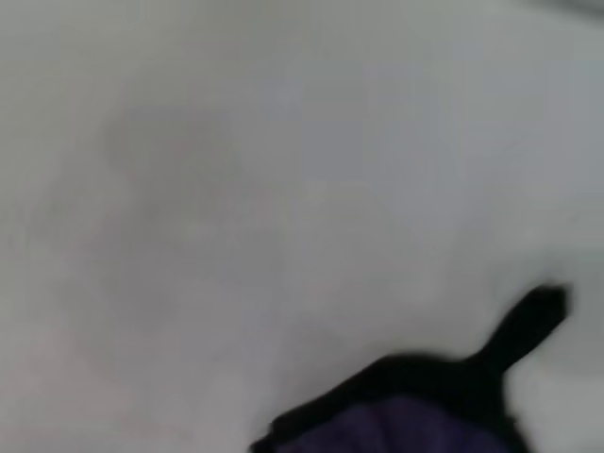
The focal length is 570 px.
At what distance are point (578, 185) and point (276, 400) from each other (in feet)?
0.571

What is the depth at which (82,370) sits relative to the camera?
0.876 ft

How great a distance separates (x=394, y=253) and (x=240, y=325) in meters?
0.081

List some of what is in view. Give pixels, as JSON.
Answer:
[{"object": "rag", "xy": [415, 419]}]

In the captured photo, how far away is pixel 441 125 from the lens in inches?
11.10

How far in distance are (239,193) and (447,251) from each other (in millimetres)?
104

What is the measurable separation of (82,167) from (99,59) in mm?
56

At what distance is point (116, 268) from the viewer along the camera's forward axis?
27.4 centimetres

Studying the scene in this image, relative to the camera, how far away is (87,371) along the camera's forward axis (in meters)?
0.267

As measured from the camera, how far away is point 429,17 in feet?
0.955

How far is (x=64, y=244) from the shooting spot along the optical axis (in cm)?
27.5

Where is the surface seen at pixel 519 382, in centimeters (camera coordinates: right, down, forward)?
(9.6, 7.0, 26.1)

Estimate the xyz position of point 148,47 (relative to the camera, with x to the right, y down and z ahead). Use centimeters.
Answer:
(-8.1, -9.2, 29.3)

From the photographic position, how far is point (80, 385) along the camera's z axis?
266 mm

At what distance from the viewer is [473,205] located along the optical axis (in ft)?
0.895
